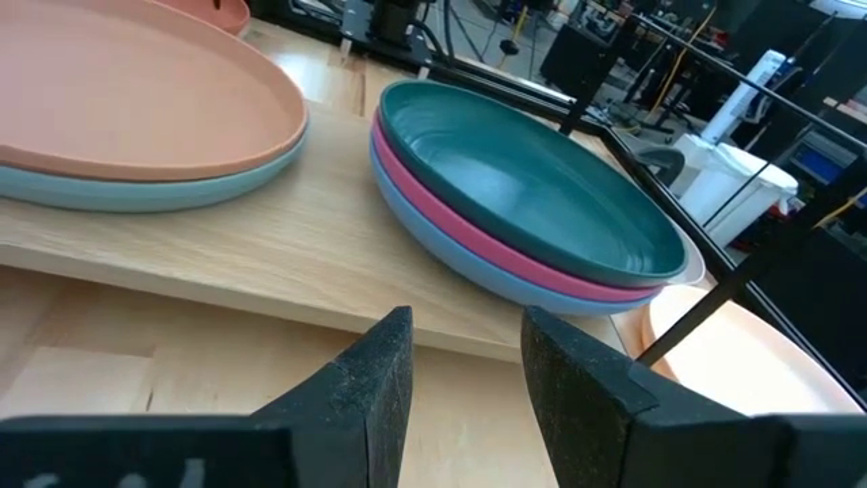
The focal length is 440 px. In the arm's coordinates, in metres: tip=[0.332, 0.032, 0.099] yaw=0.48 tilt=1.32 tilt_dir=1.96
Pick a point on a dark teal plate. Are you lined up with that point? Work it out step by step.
Dark teal plate: at (527, 176)
Spot straight below the gripper: (388, 457)
Offset right in the picture ≈ 0.079 m
Offset up in the picture ≈ 0.211 m
Picture right, in the arm's axes = (cos(yaw), sin(yaw)) = (cos(0.48), sin(0.48)) = (0.887, 0.462)
Picture up, in the arm's axes = (-sin(yaw), cos(yaw)) = (-0.462, 0.887)
Move = offset right × picture right + offset up × picture up = 0.079 × (0.887, 0.462) + 0.211 × (-0.462, 0.887) = (-0.027, 0.224) m
Goal = tip + move = (0.332, 0.032) + (-0.027, 0.224) = (0.305, 0.256) m
Length of the move = √((-0.027)² + 0.224²) = 0.226 m
Lined up (within 0.02 m)? 0.226 ≥ 0.02, so no
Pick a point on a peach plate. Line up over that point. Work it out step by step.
Peach plate: at (136, 88)
Spot straight below the gripper: (388, 457)
Offset right in the picture ≈ -0.173 m
Offset up in the picture ≈ 0.180 m
Picture right, in the arm's axes = (cos(yaw), sin(yaw)) = (cos(0.48), sin(0.48)) = (0.887, 0.462)
Picture up, in the arm's axes = (-sin(yaw), cos(yaw)) = (-0.462, 0.887)
Move = offset right × picture right + offset up × picture up = -0.173 × (0.887, 0.462) + 0.180 × (-0.462, 0.887) = (-0.237, 0.080) m
Goal = tip + move = (0.332, 0.032) + (-0.237, 0.080) = (0.095, 0.112) m
Length of the move = √((-0.237)² + 0.080²) = 0.250 m
Lined up before the move (within 0.02 m)? 0.250 ≥ 0.02, so no
